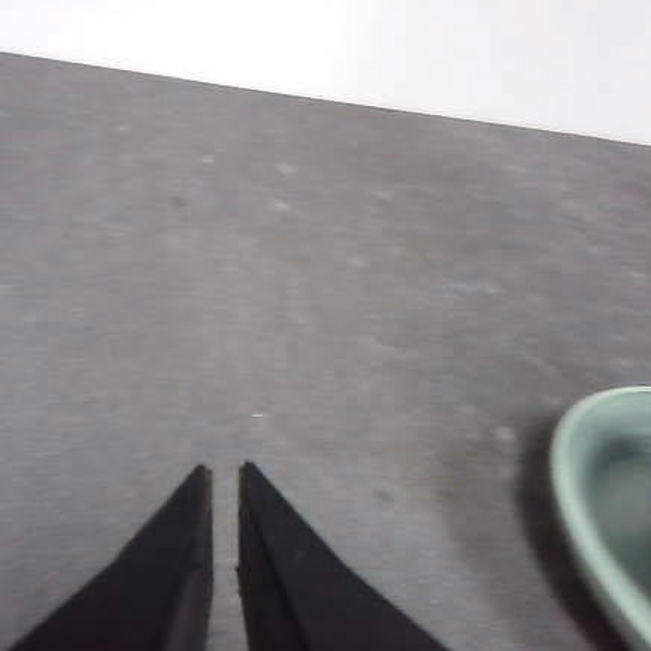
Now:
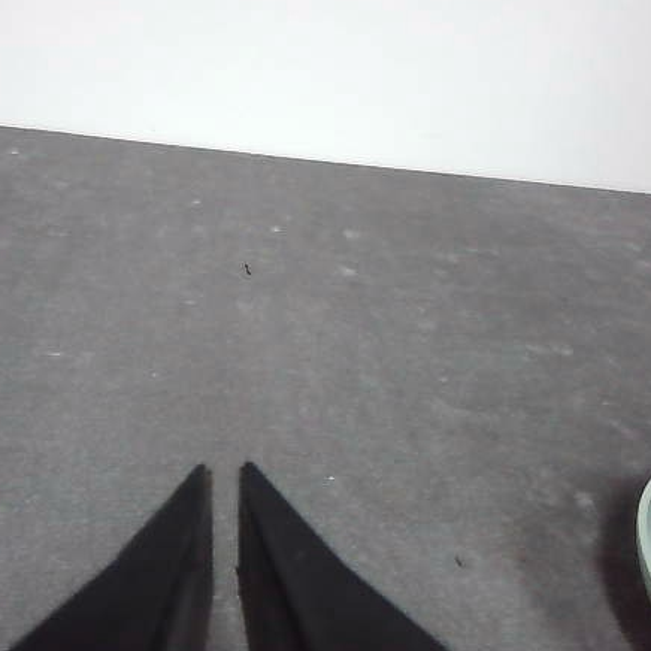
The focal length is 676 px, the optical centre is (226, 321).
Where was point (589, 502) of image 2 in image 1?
[509, 437]
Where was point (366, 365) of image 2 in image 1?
[297, 301]
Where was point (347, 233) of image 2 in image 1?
[279, 166]
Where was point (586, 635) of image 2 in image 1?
[501, 565]
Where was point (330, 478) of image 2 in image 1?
[258, 415]
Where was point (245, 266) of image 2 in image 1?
[174, 198]
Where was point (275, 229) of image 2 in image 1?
[205, 160]
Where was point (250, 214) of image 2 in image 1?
[180, 143]
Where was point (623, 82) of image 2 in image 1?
[558, 20]
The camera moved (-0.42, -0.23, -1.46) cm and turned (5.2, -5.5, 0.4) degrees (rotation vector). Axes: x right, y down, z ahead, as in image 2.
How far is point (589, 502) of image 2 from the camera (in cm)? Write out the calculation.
In image 1: (509, 437)
Lens distortion: small
Without the rotation = (509, 437) rotated by (-5.2, 5.5, -0.4) degrees = (597, 506)
Shift in x = 597 - 589 = 8 px, too small to triangulate
Estimated depth ≈ 31.6 cm
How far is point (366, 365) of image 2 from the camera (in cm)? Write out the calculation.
In image 1: (297, 301)
Lens distortion: small
Without the rotation = (297, 301) rotated by (-5.2, 5.5, -0.4) degrees = (364, 362)
Shift in y = 362 - 365 = -3 px, too small to triangulate
Estimated depth ≈ 39.6 cm
